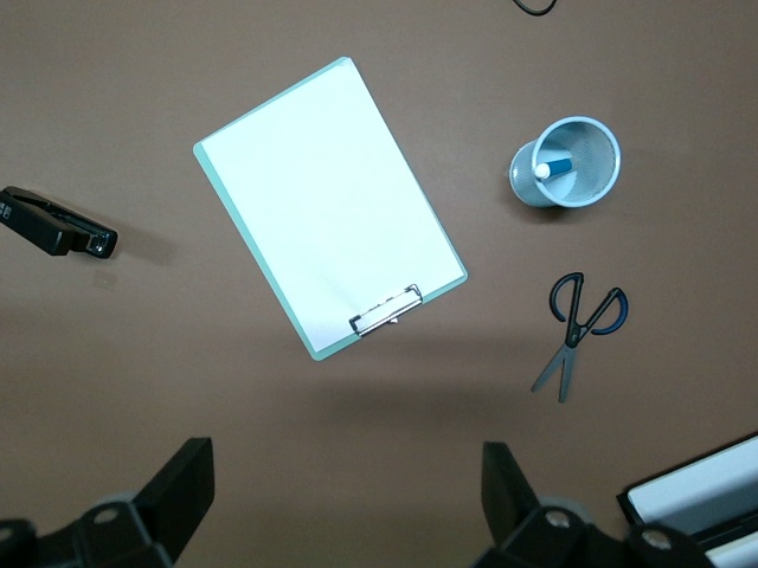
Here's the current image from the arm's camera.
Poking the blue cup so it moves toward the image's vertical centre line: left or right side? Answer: right
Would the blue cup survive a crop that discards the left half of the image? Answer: yes
